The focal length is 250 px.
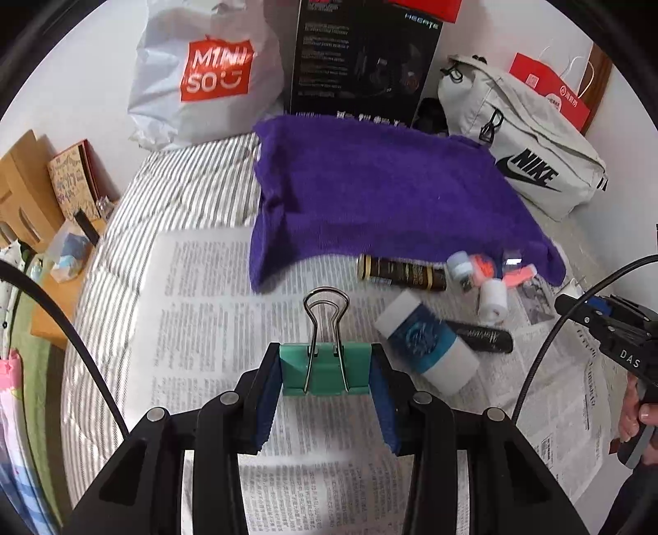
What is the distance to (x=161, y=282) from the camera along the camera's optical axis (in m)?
0.175

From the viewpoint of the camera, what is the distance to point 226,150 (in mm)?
289

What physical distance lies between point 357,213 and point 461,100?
0.320 metres

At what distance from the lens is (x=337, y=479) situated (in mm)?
118

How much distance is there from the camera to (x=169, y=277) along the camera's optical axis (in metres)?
0.178

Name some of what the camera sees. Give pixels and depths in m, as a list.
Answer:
- green binder clip [325, 368]: 0.106 m

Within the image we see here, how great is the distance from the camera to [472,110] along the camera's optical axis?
281mm

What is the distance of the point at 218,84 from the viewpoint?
20.9 centimetres

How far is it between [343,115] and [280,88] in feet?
0.364

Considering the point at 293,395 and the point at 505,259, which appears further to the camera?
the point at 505,259

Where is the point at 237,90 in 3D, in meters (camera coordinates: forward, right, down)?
(0.228, -0.107, -0.239)

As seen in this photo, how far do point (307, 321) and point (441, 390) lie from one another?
0.104m

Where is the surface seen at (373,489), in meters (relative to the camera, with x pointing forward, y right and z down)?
(0.115, 0.029, 0.124)

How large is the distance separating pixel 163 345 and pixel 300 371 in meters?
0.115

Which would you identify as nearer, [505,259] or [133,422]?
[133,422]

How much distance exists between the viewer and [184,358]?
15.0 cm

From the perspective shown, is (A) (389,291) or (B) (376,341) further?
(A) (389,291)

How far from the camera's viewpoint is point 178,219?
217 millimetres
